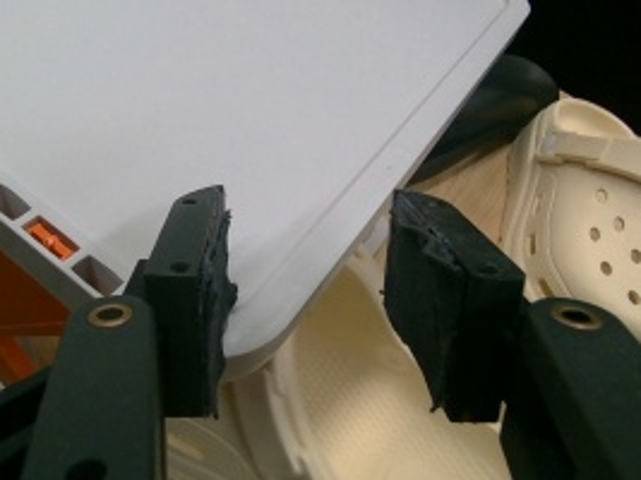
3D dist the spot at pixel x=601, y=87 to the spot at pixel x=469, y=284 ... 68.4 centimeters
3D dist the spot at pixel x=320, y=195 to the spot at pixel x=512, y=284 ... 6.7 centimeters
3D dist the spot at pixel x=553, y=294 to the spot at pixel x=94, y=354 ... 31.9 centimeters
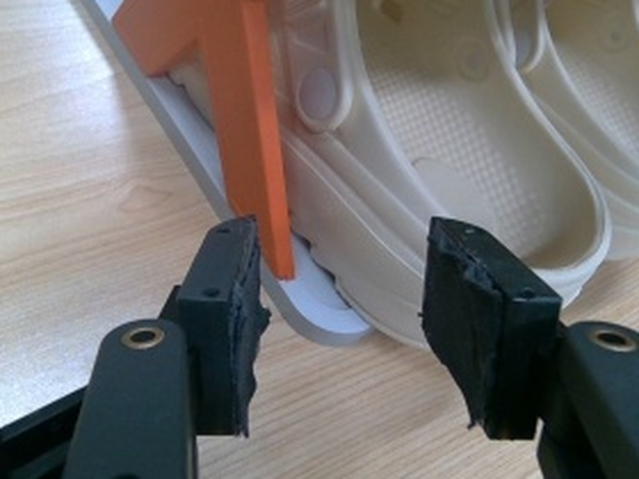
3D dist the spot at pixel x=208, y=320 to the orange post located at x=261, y=149 ... 8.8 centimeters
3D dist the spot at pixel x=62, y=3 to the spot at pixel x=261, y=151 ... 15.8 centimeters
3D dist the spot at pixel x=112, y=359 to the spot at pixel x=411, y=42 ... 19.4 centimeters
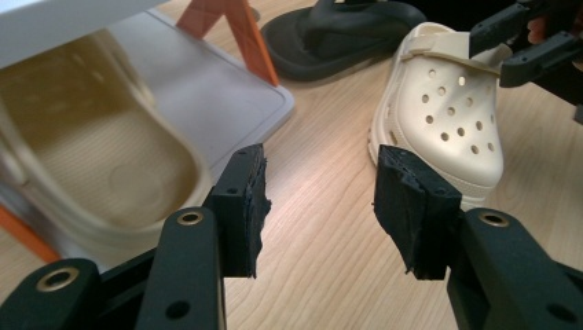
3D dist the spot at pixel x=260, y=44 to the cream perforated clog located at x=442, y=116 ... 17.9 centimeters
3D dist the spot at pixel x=13, y=206 to the spot at pixel x=74, y=30 ... 16.4 centimeters
3D dist the spot at pixel x=334, y=145 to the spot at pixel x=121, y=80 ... 19.0 centimeters
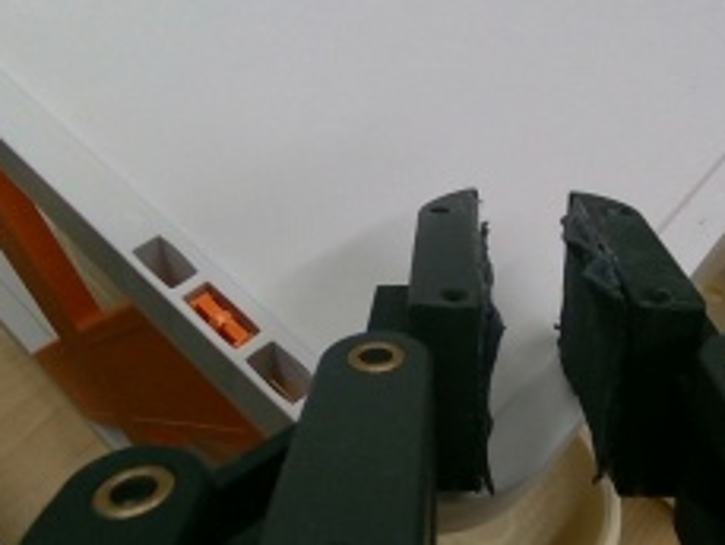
3D dist the white rack located at x=340, y=39 to the spot at pixel x=723, y=236 ... 9.4 centimeters
3D dist the spot at pixel x=694, y=58 to the spot at pixel x=609, y=372 ... 12.3 centimeters
3D dist the spot at pixel x=679, y=302 to the spot at pixel x=723, y=353 ... 0.7 centimeters
